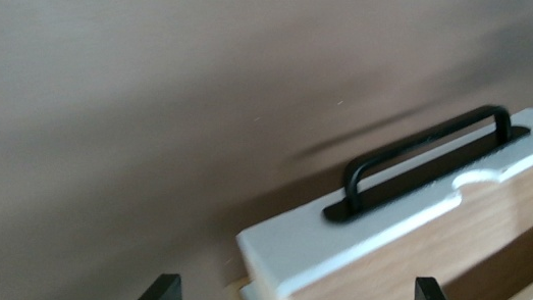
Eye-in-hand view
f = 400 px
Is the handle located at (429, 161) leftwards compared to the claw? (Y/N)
N
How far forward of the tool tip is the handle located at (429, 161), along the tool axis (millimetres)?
165 mm
